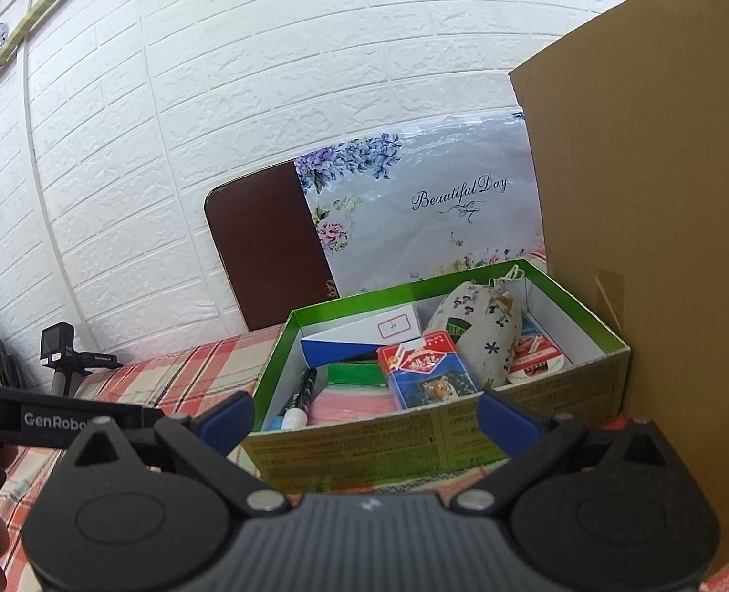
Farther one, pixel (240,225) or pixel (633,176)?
pixel (240,225)
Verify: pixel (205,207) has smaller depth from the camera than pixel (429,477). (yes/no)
no
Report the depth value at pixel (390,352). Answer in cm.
approximately 27.2 cm
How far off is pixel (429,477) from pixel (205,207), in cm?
approximately 51.0 cm
